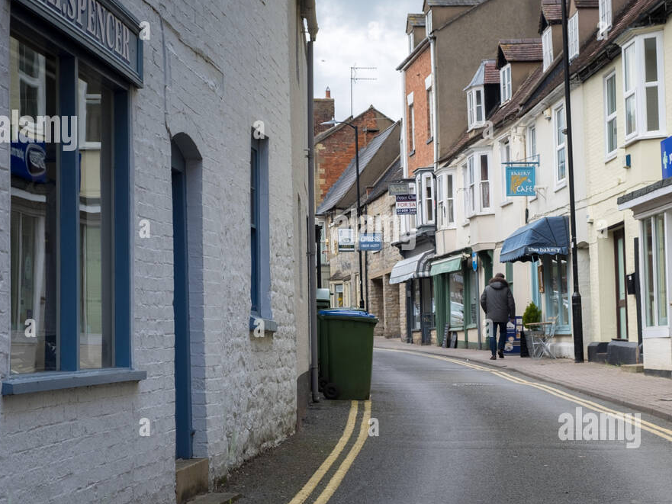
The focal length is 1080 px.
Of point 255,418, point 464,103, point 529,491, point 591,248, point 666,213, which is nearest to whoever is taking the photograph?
point 529,491

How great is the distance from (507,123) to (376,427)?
64.0ft

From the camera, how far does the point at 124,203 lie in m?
7.49

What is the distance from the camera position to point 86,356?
271 inches

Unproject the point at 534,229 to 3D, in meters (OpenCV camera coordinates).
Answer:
(4.91, -0.55, 26.63)

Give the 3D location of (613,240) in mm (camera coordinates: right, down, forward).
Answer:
(6145, -254, 23770)

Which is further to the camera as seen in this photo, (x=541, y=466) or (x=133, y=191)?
(x=541, y=466)

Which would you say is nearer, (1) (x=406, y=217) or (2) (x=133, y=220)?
(2) (x=133, y=220)

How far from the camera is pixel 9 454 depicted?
5349 mm

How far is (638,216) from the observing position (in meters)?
20.6

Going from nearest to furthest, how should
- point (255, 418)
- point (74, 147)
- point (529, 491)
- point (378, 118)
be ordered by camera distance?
point (74, 147), point (529, 491), point (255, 418), point (378, 118)

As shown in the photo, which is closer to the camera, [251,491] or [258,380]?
[251,491]

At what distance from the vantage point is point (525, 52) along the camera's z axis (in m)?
34.4

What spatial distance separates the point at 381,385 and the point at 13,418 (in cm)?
1463

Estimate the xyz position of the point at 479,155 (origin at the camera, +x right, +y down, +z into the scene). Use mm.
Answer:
(4575, -3065, 34431)

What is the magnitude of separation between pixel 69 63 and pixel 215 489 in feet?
13.3

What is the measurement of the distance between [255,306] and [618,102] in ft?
42.4

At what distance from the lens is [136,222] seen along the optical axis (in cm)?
755

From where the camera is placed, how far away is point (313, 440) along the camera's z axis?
40.5ft

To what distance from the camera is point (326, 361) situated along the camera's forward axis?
1661 cm

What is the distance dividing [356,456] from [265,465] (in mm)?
1052

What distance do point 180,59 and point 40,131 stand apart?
272 cm

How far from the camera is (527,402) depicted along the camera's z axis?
1602 cm
